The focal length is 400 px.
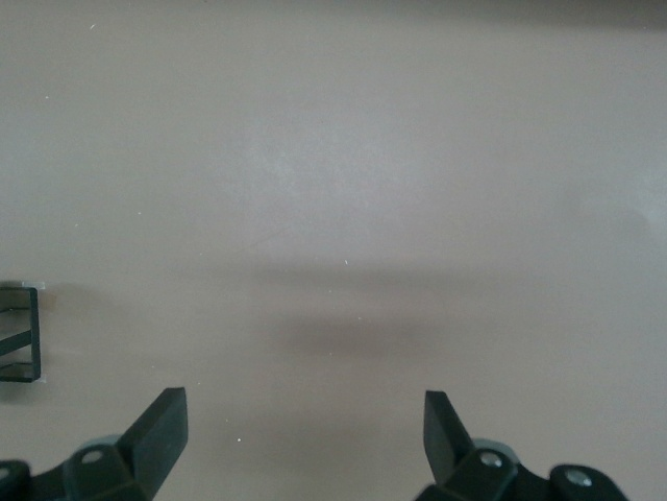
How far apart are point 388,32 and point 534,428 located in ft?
1.900

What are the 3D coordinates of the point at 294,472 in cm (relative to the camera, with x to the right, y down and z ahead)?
(-6.0, 31.7, 57.8)

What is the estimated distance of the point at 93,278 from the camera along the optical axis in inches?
21.64

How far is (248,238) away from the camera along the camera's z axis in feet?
1.786

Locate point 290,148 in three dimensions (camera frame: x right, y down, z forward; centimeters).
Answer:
(-6.1, -13.6, 53.3)

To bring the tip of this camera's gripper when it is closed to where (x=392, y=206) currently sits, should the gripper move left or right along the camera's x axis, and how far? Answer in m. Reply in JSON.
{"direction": "right", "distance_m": 0.086}

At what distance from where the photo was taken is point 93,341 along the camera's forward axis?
21.98 inches

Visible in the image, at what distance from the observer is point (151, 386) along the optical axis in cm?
56.5

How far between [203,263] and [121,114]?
0.224 m

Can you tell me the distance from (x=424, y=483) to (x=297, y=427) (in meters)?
0.202

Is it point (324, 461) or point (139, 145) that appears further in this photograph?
point (324, 461)

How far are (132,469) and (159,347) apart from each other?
1.605 feet

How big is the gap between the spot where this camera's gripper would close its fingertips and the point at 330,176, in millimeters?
405

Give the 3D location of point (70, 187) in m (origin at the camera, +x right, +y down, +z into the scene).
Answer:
(-0.357, -0.087, 0.537)

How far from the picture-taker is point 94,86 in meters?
0.524

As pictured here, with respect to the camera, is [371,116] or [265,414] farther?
[265,414]

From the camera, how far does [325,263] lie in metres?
0.548

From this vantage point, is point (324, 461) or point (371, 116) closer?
point (371, 116)

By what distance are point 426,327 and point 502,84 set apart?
33.8 centimetres

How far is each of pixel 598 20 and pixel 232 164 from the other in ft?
1.675

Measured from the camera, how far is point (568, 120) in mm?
529

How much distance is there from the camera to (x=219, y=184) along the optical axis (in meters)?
0.537

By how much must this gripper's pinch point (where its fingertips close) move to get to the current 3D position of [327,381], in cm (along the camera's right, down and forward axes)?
(-0.1, 12.1, 40.1)

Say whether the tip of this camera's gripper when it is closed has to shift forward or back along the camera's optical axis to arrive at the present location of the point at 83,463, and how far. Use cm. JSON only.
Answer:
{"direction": "back", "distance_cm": 5.4}

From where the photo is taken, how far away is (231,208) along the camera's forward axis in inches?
21.27
